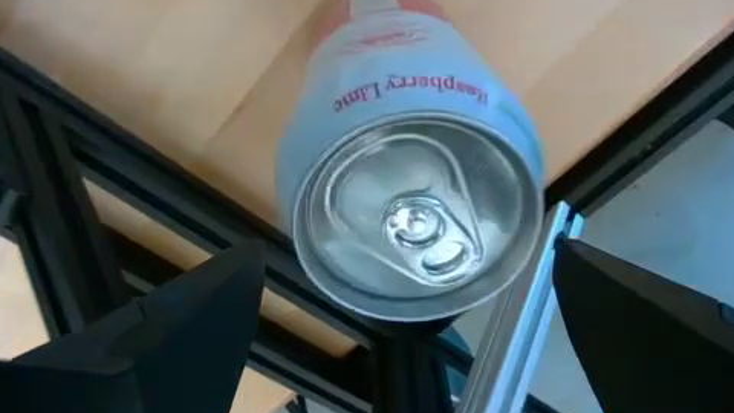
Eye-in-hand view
### Sideways, where's the black rail near (49, 199) compared to the fingertips?
left by 123 mm

### how far ahead along the gripper direction is the black rail near (49, 199)
68 mm

### how much to move the arm left or right and up or down so it lines up with the pale can near (409, 169)
right by 1 mm, up by 17 mm

